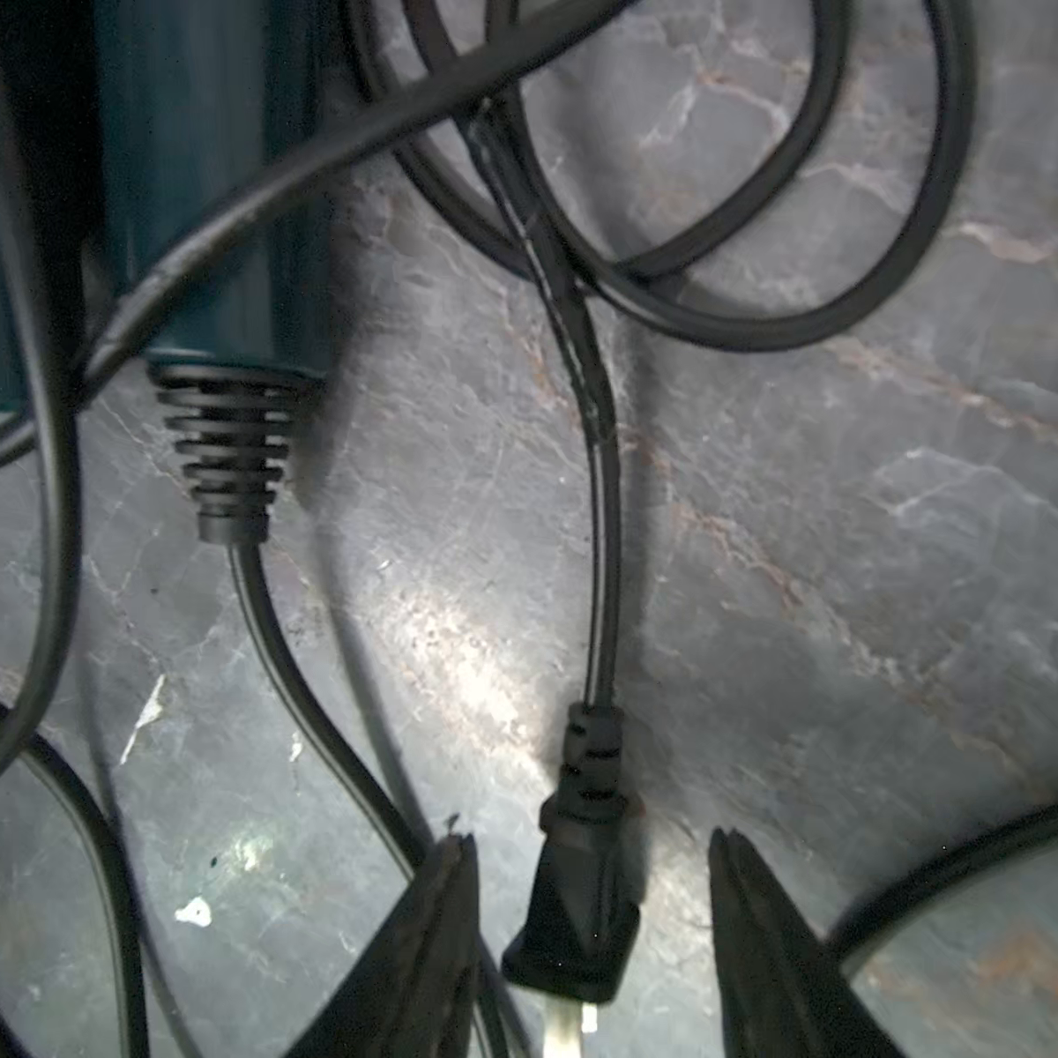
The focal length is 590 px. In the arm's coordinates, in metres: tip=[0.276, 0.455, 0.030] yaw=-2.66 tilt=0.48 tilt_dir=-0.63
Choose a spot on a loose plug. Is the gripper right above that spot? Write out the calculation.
Loose plug: at (575, 925)
Going straight down, the gripper lands at: (597, 863)
Gap right in the image ≈ -0.003 m
Gap up in the image ≈ -0.008 m
Image right, in the arm's axes = (cos(yaw), sin(yaw)) = (cos(-2.66), sin(-2.66)) = (-0.886, -0.463)
Image up, in the arm's axes = (-sin(yaw), cos(yaw)) = (0.463, -0.886)
Move = gap right × image right + gap up × image up = -0.003 × (-0.886, -0.463) + (-0.008) × (0.463, -0.886) = (-0.001, 0.008) m
New position = tip + move = (0.276, 0.455) + (-0.001, 0.008) = (0.275, 0.463) m
Length of the move = √((-0.001)² + 0.008²) = 0.008 m
Lined up (within 0.02 m)? 0.008 < 0.02, so yes
